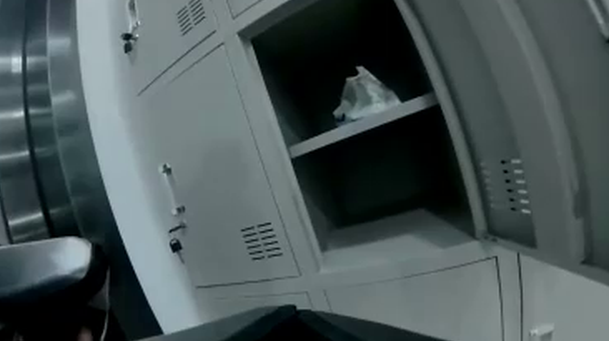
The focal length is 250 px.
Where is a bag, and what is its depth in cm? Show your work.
Position in the image: (365, 93)
Endpoints: (346, 120), (381, 81)
Apparent size = √((381 − 346)² + (120 − 81)²) = 52 px
Actual size ≈ 8.8 cm
Depth = focal length × actual size ÷ apparent size = 250 × 8.8 ÷ 52 = 42.3 cm
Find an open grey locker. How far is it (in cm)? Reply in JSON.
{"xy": [356, 155], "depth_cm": 74.6}
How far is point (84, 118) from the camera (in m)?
0.420
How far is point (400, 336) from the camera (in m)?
0.079
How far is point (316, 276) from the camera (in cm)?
39.9
